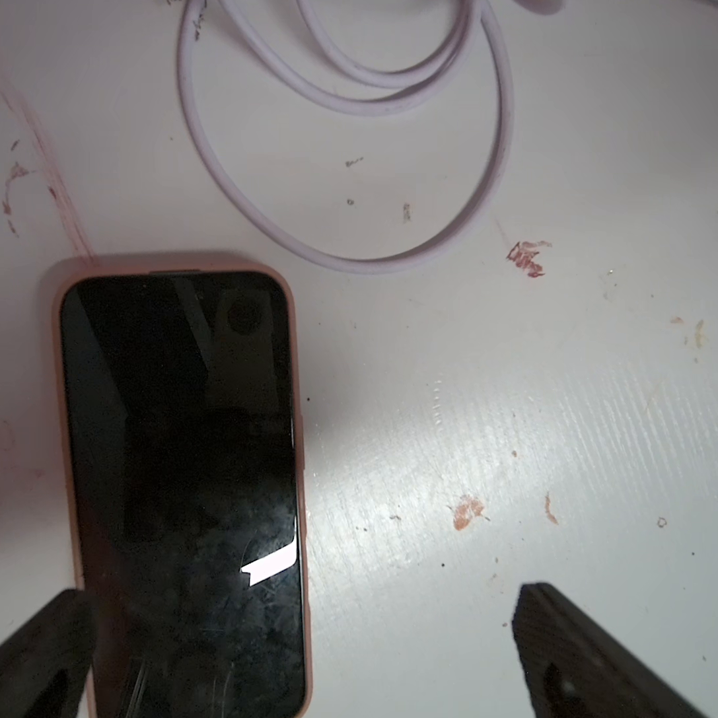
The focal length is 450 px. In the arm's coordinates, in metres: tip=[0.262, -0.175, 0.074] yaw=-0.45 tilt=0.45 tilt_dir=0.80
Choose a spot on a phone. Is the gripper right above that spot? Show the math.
Phone: at (176, 345)
Where the gripper would land: (281, 505)
Error right in the image ≈ -0.034 m
Error up in the image ≈ 0.051 m
Image right, in the arm's axes = (cos(yaw), sin(yaw)) = (cos(-0.45), sin(-0.45)) = (0.900, -0.435)
Image up, in the arm's axes = (-sin(yaw), cos(yaw)) = (0.435, 0.900)
Move = error right × image right + error up × image up = -0.034 × (0.900, -0.435) + 0.051 × (0.435, 0.900) = (-0.008, 0.061) m
New position = tip + move = (0.262, -0.175) + (-0.008, 0.061) = (0.254, -0.114) m
Length of the move = √((-0.008)² + 0.061²) = 0.062 m
Lined up (within 0.02 m)? 0.062 ≥ 0.02, so no
